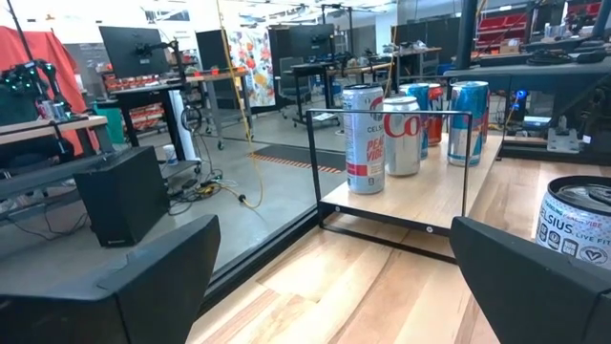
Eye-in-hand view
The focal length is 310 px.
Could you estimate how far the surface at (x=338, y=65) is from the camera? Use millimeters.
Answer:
That's 3969 mm.
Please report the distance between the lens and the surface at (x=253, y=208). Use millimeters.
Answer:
Around 2212 mm.
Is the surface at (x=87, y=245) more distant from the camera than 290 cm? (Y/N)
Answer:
N
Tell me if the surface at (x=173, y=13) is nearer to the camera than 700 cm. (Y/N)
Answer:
Y
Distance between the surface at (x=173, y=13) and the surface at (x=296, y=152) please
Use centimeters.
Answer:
Around 293.4 cm, point to point.
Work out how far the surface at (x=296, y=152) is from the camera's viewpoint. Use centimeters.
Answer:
339.8 cm, roughly.
